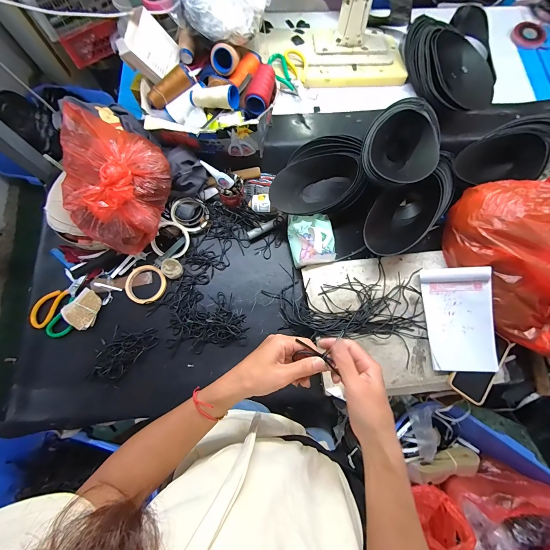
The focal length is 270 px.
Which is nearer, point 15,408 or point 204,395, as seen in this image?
point 204,395

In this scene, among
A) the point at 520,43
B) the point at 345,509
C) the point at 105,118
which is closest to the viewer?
the point at 345,509

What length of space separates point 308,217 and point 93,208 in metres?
0.446

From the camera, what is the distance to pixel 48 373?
0.599 m

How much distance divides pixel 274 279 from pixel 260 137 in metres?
0.336

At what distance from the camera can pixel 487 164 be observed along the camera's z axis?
2.249 feet

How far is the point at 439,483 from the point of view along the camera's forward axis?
2.211 feet

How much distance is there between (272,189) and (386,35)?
2.024ft

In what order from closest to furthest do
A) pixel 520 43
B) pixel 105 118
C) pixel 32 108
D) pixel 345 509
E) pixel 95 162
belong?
pixel 345 509
pixel 95 162
pixel 105 118
pixel 520 43
pixel 32 108

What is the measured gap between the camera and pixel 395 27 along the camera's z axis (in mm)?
783

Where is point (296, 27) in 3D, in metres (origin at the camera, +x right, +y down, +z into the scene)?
(0.065, -0.733, 0.788)

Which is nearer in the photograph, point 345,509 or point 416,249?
point 345,509

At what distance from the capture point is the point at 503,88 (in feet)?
2.638

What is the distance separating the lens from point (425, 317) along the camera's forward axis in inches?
24.44

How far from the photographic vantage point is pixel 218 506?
0.201 meters

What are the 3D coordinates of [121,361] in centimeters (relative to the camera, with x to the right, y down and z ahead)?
(-34.3, 19.3, 59.3)

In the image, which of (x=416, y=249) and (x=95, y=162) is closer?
(x=95, y=162)

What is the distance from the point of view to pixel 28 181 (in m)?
1.365

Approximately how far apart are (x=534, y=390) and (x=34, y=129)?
2.265m

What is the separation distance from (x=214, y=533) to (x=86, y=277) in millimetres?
660

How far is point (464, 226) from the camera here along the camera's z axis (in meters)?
0.571

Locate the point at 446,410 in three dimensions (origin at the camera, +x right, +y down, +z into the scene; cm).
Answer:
(43.6, 34.4, 67.4)

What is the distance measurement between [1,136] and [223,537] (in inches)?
33.98
